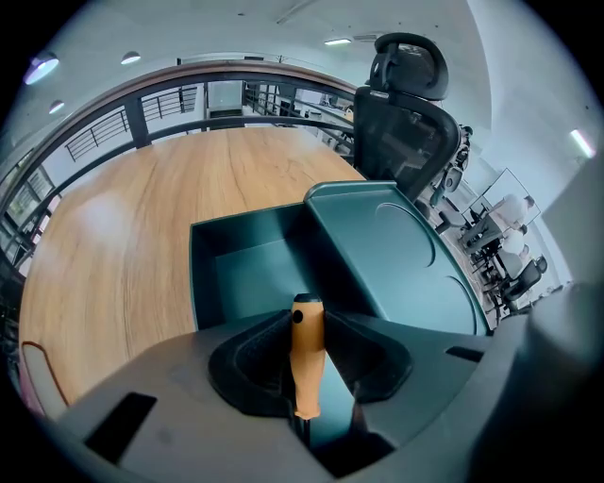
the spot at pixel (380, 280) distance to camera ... 0.10 meters
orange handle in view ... true
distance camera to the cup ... not found
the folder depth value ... not visible
